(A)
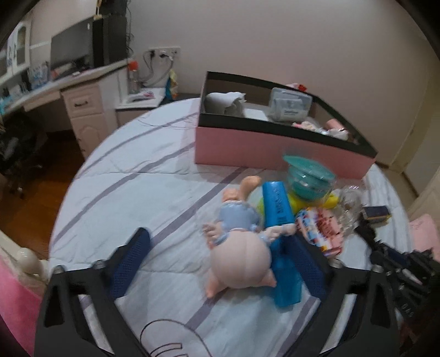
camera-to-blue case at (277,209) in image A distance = 124 mm
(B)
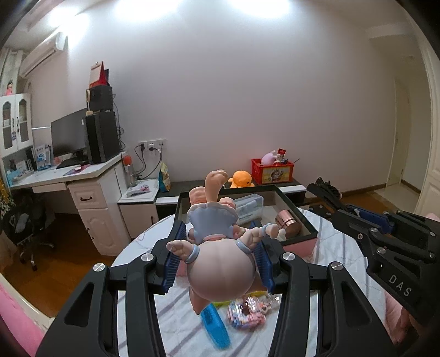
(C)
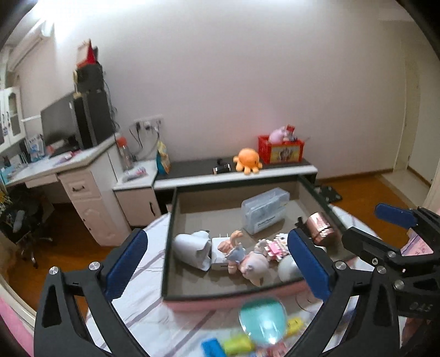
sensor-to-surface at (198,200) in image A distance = 149 mm
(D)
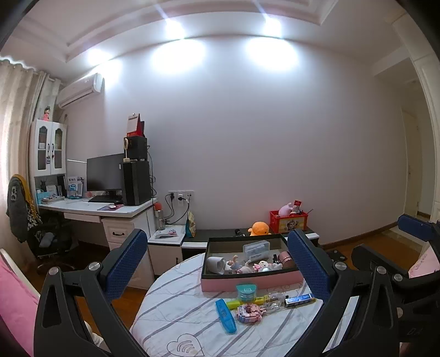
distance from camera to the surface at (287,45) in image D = 1412 mm
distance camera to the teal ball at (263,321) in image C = 130 mm
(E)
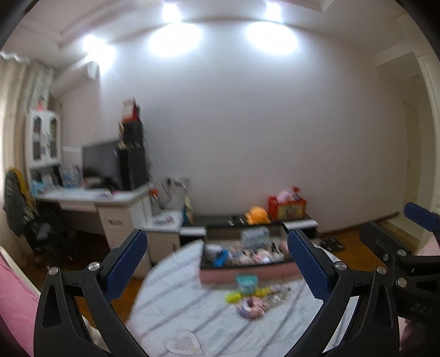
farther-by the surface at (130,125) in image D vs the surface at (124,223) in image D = 237 mm
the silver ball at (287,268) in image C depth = 184 mm
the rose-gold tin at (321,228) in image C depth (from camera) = 230 mm
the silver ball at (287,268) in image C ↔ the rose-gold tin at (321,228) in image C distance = 99 mm
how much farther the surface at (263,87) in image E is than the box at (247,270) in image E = 1042 mm
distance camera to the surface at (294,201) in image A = 143 mm
